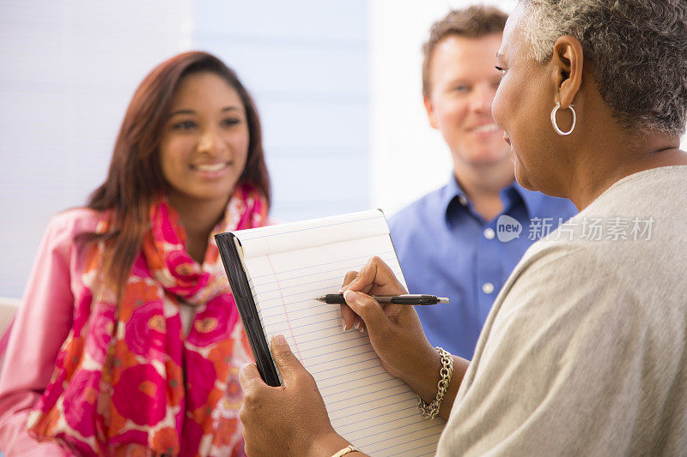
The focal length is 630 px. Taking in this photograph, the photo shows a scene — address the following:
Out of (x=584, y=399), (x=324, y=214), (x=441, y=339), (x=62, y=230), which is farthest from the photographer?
(x=324, y=214)

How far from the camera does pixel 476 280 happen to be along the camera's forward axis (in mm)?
1529

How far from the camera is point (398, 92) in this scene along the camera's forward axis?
4867 millimetres

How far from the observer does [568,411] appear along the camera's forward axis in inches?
23.5

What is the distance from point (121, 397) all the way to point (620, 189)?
141 cm

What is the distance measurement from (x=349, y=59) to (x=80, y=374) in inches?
161

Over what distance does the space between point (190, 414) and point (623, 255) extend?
138 centimetres

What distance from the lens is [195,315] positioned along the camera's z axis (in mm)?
1822

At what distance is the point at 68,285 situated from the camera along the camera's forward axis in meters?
1.78

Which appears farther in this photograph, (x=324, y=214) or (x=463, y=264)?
(x=324, y=214)

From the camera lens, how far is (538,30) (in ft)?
2.55

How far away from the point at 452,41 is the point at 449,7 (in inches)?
7.7

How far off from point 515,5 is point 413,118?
12.3 feet

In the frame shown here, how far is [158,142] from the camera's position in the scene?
1845 mm

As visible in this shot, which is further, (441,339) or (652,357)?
(441,339)

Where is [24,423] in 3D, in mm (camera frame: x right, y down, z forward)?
(-814, 497, 1595)

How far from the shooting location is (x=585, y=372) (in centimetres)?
60

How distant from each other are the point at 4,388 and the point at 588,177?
5.12 feet

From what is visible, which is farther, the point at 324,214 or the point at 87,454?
the point at 324,214

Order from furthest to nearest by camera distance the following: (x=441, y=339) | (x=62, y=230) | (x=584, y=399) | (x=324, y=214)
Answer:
(x=324, y=214) → (x=62, y=230) → (x=441, y=339) → (x=584, y=399)

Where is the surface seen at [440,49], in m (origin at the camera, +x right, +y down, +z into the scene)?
(0.26, -0.47, 1.65)

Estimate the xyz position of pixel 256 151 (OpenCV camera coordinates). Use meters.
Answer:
(-0.28, -0.25, 2.04)

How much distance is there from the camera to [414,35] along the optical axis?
4605mm
